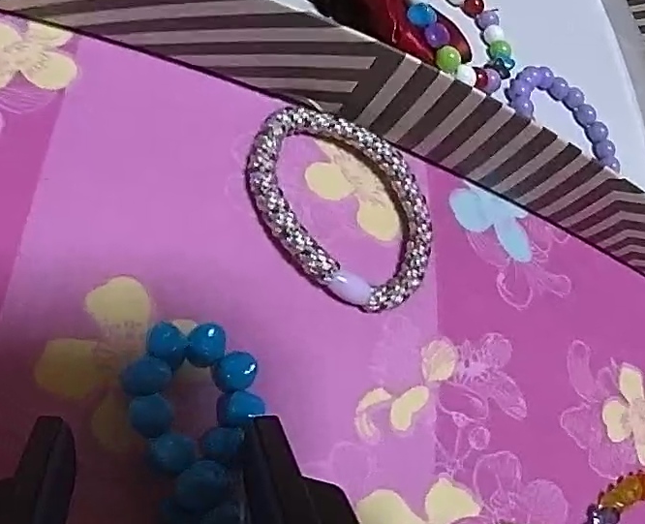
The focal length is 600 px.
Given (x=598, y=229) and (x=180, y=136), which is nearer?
(x=180, y=136)

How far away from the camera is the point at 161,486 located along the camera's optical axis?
123mm

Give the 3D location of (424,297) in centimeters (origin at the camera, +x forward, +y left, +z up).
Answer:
(17.5, -3.1, -1.0)

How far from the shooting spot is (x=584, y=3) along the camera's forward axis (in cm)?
32.4

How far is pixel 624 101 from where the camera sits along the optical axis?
11.39 inches

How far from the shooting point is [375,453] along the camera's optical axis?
149 mm

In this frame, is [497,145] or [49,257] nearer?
[49,257]

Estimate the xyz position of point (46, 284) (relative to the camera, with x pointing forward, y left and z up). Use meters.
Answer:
(0.130, 0.065, -0.005)

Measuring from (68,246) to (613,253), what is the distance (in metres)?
0.202

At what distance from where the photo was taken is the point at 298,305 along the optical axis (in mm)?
156

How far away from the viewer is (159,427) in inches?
4.95

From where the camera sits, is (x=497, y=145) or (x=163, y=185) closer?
(x=163, y=185)

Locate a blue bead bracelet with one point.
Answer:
[191,504]

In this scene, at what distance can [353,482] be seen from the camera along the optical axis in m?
0.143

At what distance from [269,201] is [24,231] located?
6.4 cm

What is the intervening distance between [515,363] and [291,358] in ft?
0.254

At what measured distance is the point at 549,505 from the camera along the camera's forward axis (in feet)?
0.549

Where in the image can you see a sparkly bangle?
(355, 295)

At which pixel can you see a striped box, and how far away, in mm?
[259, 39], 159 mm

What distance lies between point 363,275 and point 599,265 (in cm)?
11.4
